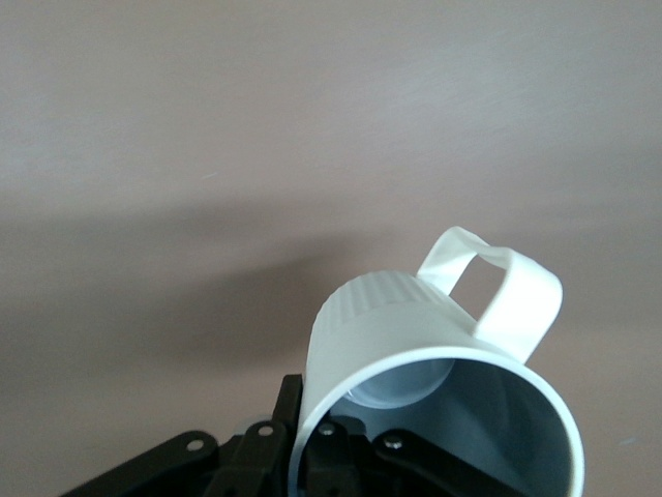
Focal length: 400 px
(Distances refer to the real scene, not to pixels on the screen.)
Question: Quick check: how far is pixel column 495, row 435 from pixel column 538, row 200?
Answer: Around 0.218 m.

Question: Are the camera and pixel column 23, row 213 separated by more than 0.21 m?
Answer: Yes.

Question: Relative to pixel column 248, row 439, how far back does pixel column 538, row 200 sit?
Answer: Looks like 0.200 m.

